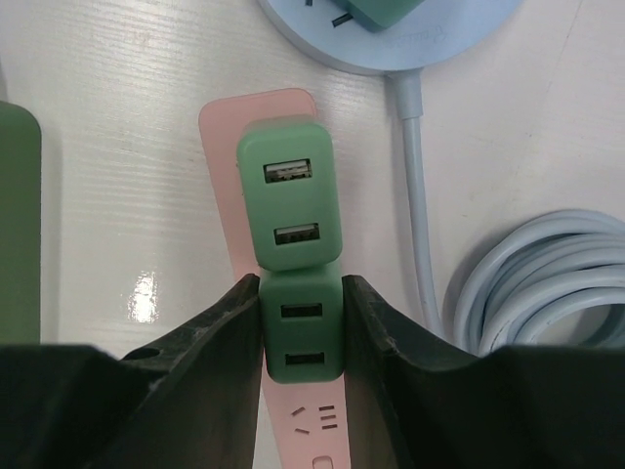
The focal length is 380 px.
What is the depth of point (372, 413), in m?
0.074
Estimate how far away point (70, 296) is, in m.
0.192
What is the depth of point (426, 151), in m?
0.173
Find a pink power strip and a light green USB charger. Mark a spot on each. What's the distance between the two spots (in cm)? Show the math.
Pink power strip: pixel (307, 412), depth ~ 19.1 cm
Light green USB charger: pixel (285, 156), depth ~ 9.9 cm
Gap across the image ~ 11.0 cm
Depth gap = 19.1 - 9.9 = 9.2 cm
Total distance = sqrt(gap across the image**2 + depth gap**2) = sqrt(11.0**2 + 9.2**2) = 14.3 cm
